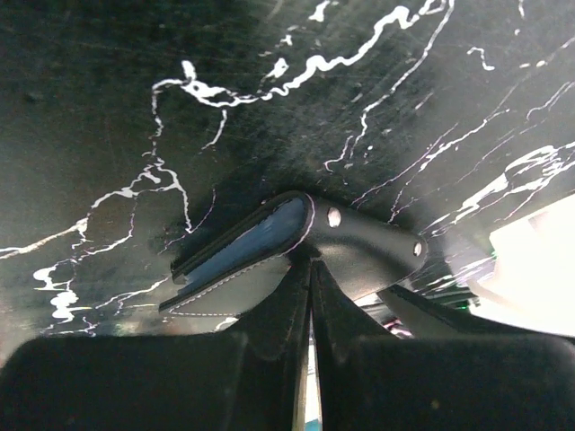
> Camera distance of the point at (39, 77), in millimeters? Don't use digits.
Sixty-seven millimetres
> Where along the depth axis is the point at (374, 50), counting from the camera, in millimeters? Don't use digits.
Eighty-one millimetres
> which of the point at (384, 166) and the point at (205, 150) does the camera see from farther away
The point at (384, 166)
